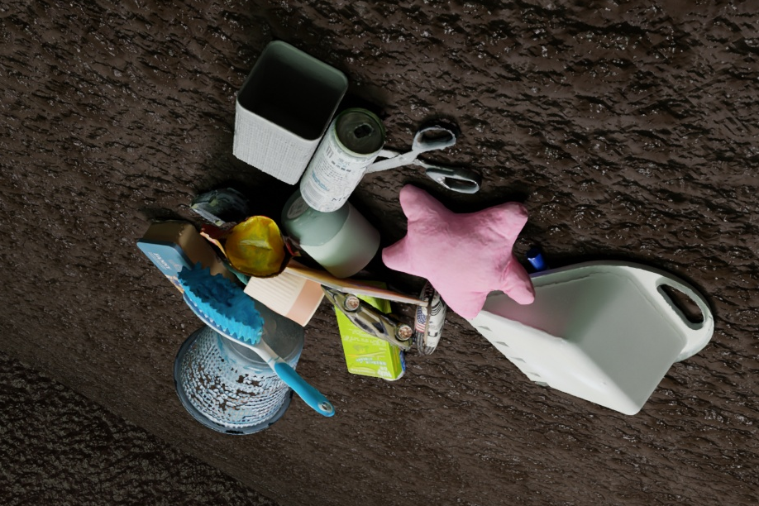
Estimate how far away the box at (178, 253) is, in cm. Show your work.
Opposite edges: (137, 241), (237, 280)
Actual size across the line of sight ≈ 17.6 cm
Size in pixels = √((237 − 137)² + (280 − 241)²) = 107 px
Focal length ≈ 760 px
Distance from the camera = focal length × actual size ÷ size in pixels = 760 × 17.6 ÷ 107 = 125.0 cm
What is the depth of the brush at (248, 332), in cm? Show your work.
Opposite edges: (178, 281), (330, 403)
Actual size across the line of sight ≈ 30.4 cm
Size in pixels = √((330 − 178)² + (403 − 281)²) = 195 px
Distance from the camera = focal length × actual size ÷ size in pixels = 760 × 30.4 ÷ 195 = 118.5 cm
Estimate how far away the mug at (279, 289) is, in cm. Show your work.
Opposite edges: (251, 277), (312, 316)
Actual size across the line of sight ≈ 11.0 cm
Size in pixels = √((312 − 251)² + (316 − 277)²) = 72 px
Distance from the camera = focal length × actual size ÷ size in pixels = 760 × 11.0 ÷ 72 = 116.1 cm
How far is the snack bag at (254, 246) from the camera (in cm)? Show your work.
Opposite edges: (201, 226), (297, 254)
Actual size across the line of sight ≈ 12.9 cm
Size in pixels = √((297 − 201)² + (254 − 226)²) = 100 px
Distance from the camera = focal length × actual size ÷ size in pixels = 760 × 12.9 ÷ 100 = 98.0 cm
